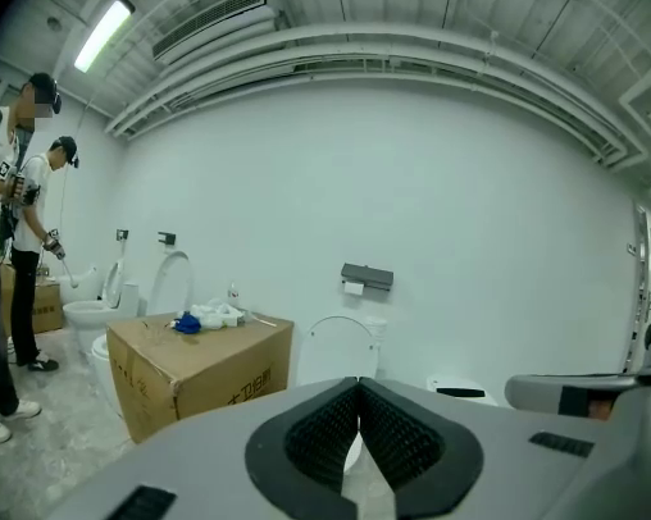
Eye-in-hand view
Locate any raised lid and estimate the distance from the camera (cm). (337,340), 82.3 cm
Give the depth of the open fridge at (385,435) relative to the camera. Open fridge not visible.
